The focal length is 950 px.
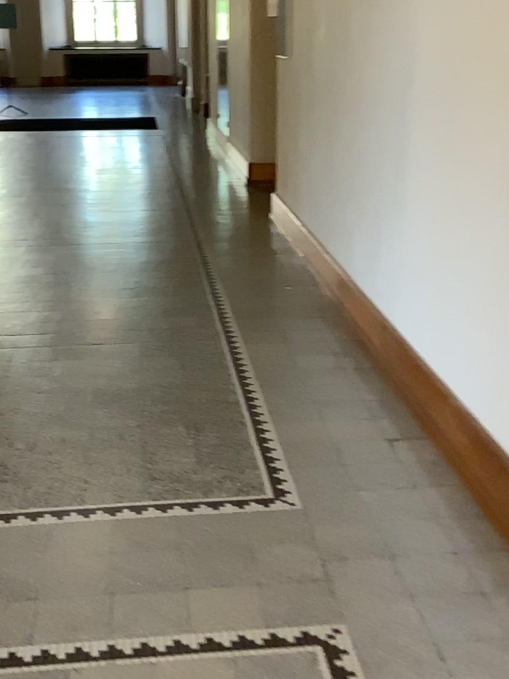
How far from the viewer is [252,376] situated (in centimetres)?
414

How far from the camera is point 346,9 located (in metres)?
4.71

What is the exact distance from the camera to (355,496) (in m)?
3.14

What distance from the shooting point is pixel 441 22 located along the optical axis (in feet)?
11.0

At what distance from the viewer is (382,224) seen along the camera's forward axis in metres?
4.19

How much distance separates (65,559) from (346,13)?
3148mm

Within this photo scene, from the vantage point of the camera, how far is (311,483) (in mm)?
3225

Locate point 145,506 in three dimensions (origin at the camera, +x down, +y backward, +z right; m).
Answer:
(0.53, -3.07, -0.35)

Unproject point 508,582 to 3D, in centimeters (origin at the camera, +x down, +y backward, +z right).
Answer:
(66, -268, 70)

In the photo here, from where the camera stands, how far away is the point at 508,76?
9.13 feet

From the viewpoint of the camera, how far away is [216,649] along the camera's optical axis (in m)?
2.39

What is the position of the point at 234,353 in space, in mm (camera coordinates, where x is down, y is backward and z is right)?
(66, -4414, -90)

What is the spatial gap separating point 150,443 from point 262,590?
1006mm

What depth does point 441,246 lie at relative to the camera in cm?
344

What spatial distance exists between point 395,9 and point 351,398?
1603mm
